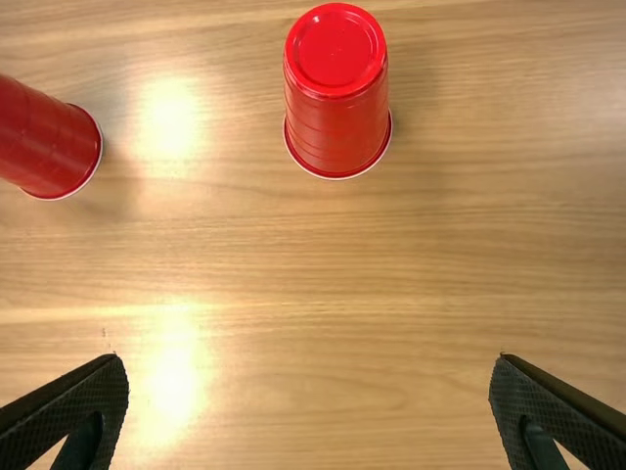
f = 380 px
Out of the spot at pixel (269, 73) and the spot at pixel (300, 62), closest to the camera is the spot at pixel (300, 62).
The spot at pixel (87, 64) is farther from the camera than the spot at pixel (597, 215) by 6.2 centimetres.
The segment joining the spot at pixel (166, 177) and the spot at pixel (597, 215) has a length of 37.2 centimetres.
The distance between the lens and the spot at pixel (587, 136) is 31.9 centimetres.
In this image, the depth of the spot at pixel (180, 151) is roughly 35.1 centimetres.
The distance from the camera to the spot at pixel (166, 177) is 34.8 centimetres.
The straight-line distance between the spot at pixel (87, 64) and the spot at pixel (300, 62) is 26.4 centimetres.
The distance of the spot at pixel (269, 73) from the spot at pixel (587, 136) is about 28.3 centimetres.
